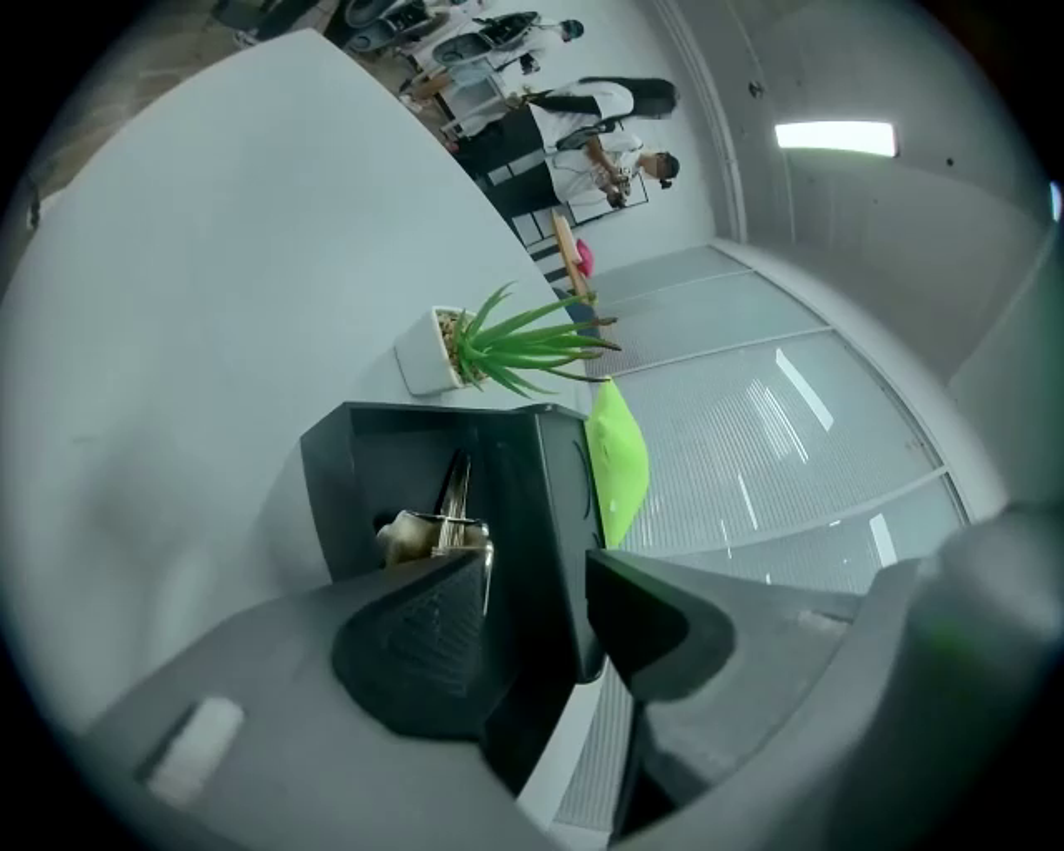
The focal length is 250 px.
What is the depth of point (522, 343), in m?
0.128
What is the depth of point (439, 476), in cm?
15.1
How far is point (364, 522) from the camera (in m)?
0.066
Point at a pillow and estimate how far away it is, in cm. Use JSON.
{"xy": [615, 439], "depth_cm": 44.8}
